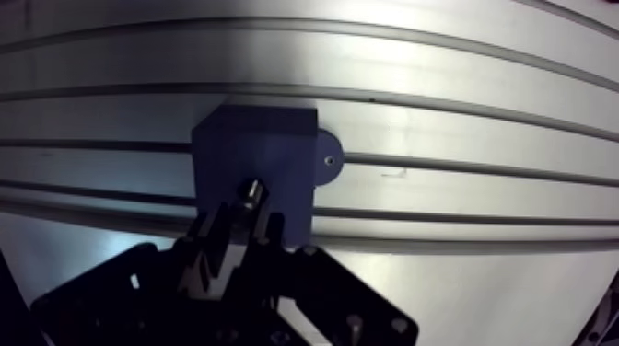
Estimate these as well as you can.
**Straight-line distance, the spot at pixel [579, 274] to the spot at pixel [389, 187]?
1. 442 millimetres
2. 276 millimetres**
2

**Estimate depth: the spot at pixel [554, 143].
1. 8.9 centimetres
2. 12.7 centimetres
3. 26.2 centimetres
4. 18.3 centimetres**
3

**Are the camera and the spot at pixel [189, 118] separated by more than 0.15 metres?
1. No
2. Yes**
2

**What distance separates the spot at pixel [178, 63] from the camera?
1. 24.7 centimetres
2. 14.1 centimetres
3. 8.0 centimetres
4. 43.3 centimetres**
1

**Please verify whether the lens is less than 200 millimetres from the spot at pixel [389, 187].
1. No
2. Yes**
1

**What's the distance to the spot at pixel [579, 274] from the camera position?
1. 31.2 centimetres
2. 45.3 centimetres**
1

